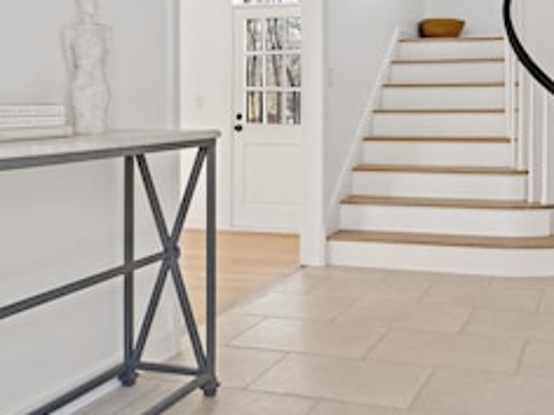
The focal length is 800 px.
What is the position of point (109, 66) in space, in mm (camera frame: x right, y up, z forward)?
(-564, 491, 2896)

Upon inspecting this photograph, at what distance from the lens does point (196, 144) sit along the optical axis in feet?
9.22

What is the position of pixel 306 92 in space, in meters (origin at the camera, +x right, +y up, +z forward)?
(0.19, 0.71, 4.98)

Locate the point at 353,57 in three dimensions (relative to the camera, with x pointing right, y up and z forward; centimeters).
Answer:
(55, 107, 564)

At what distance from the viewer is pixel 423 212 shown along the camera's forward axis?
5159mm

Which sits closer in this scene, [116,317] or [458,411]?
[458,411]

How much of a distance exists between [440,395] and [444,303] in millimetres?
1319

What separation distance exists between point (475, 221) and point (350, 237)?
805 millimetres

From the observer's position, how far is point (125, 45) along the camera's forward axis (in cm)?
311

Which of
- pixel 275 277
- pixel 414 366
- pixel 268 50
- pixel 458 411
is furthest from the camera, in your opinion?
pixel 268 50

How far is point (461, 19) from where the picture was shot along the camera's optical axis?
7410 millimetres

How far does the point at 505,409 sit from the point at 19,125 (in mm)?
1729

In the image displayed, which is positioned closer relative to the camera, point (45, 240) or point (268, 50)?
point (45, 240)

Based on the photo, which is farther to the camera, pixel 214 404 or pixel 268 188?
pixel 268 188

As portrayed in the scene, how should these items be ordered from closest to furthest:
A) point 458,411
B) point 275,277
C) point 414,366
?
point 458,411, point 414,366, point 275,277

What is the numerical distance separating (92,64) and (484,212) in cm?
306

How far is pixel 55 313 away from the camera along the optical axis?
9.22 feet

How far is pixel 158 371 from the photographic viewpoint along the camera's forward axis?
3.05 meters

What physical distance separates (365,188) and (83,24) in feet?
10.9

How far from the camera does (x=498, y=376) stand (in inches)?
117

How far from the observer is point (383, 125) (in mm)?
6118

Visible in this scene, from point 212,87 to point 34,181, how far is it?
15.1ft

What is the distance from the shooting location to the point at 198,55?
23.6ft
